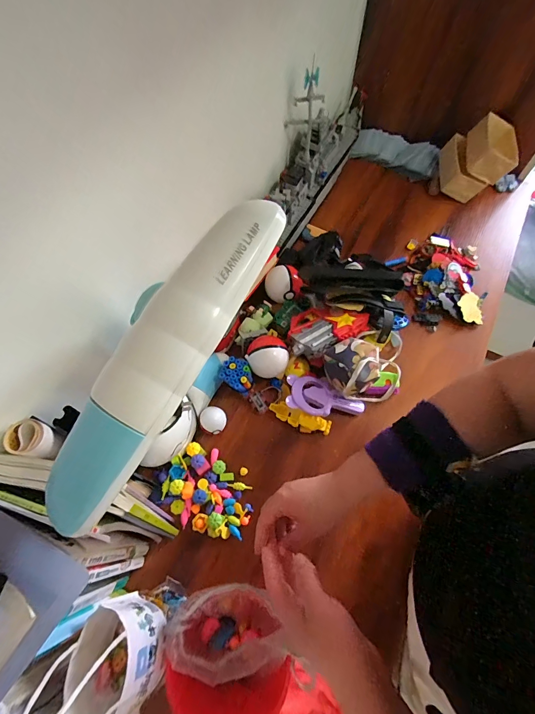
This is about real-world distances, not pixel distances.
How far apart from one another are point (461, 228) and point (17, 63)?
1.10 meters

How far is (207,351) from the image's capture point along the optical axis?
0.845ft

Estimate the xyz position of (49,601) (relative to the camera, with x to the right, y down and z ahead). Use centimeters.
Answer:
(-18.0, 20.1, 28.7)

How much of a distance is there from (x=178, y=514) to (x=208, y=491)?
6.3 cm

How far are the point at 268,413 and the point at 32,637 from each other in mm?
420

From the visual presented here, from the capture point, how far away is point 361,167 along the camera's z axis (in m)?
0.91

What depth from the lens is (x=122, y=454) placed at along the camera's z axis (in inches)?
10.62

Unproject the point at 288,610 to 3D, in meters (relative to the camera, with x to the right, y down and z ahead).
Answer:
(0.021, 0.247, 0.339)

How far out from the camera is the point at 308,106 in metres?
0.69

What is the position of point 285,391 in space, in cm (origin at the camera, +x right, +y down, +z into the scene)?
(3.4, 6.4, 63.7)

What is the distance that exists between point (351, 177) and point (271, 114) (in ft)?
0.94

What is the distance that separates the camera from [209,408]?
594 millimetres

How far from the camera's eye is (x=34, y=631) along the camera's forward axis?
0.28 metres

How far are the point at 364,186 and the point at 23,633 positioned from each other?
103.7 centimetres

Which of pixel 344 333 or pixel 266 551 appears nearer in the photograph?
pixel 266 551

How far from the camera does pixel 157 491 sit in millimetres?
557

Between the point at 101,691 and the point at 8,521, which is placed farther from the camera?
the point at 101,691

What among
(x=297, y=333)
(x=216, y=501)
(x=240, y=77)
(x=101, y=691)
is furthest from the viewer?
(x=240, y=77)

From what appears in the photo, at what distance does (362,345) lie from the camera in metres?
0.60

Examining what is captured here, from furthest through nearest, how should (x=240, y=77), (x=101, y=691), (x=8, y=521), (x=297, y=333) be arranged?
(x=240, y=77) → (x=297, y=333) → (x=101, y=691) → (x=8, y=521)

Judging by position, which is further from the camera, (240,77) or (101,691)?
(240,77)

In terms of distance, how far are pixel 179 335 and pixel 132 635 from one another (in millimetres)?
327

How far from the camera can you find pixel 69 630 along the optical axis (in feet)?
1.20
